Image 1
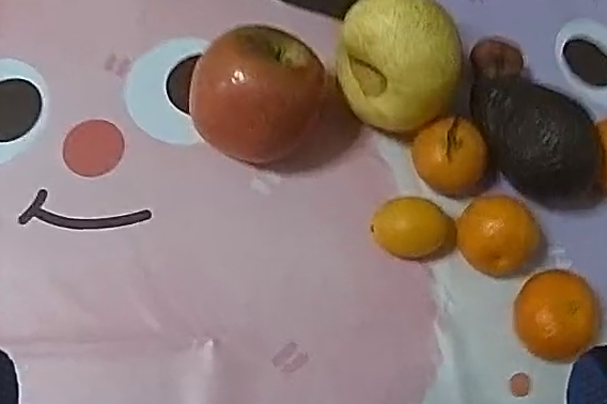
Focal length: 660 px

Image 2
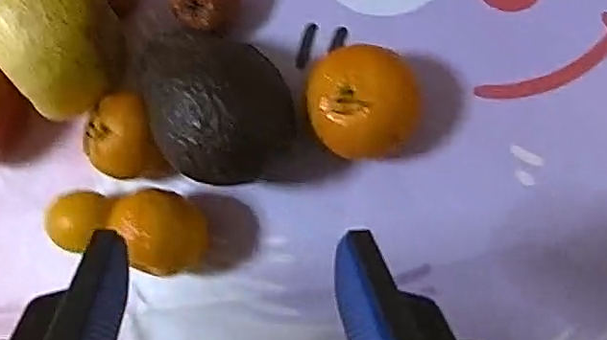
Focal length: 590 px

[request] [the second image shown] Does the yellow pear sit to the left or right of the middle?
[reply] Left.
